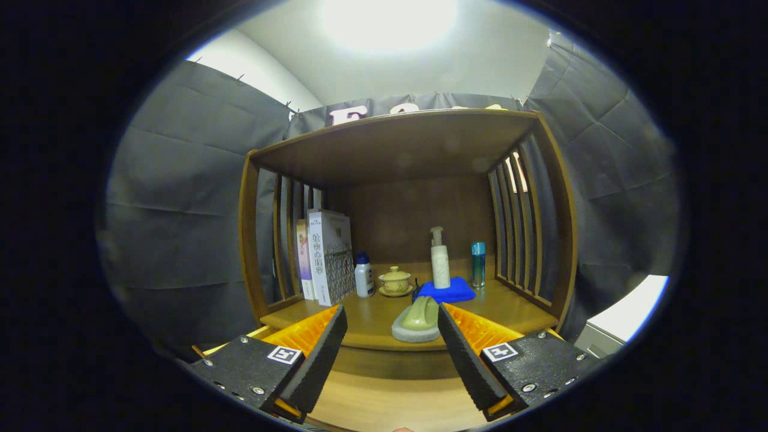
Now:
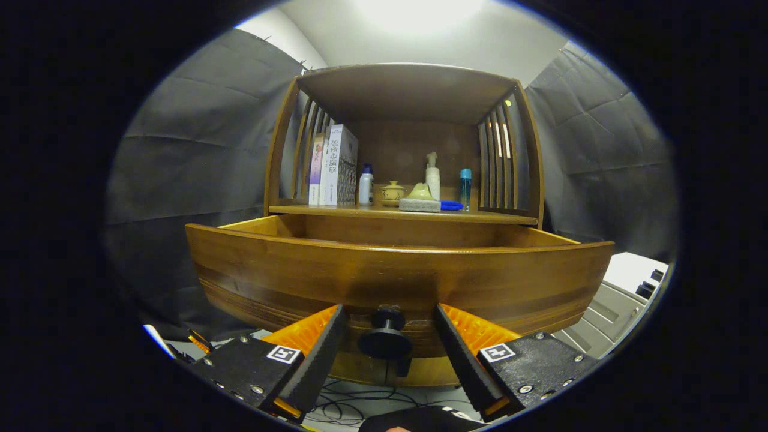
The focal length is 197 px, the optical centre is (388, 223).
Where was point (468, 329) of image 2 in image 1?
on the gripper
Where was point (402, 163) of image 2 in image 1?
[404, 237]
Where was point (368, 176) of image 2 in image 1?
[364, 267]
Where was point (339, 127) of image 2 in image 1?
[318, 216]
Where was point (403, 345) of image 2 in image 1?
moved
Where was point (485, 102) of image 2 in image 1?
[497, 149]
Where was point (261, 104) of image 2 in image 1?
hidden
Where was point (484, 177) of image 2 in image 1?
[500, 241]
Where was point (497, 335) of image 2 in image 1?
on the gripper
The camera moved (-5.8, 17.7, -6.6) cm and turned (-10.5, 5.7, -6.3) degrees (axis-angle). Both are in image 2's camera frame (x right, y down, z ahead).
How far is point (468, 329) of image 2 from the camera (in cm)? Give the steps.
In image 1: it moves with the camera, so can't triangulate
Estimated depth: about 10.0 cm
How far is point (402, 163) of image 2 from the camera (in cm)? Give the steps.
In image 1: (404, 237)
Lens distortion: too large to triangulate
Estimated depth: about 64.1 cm
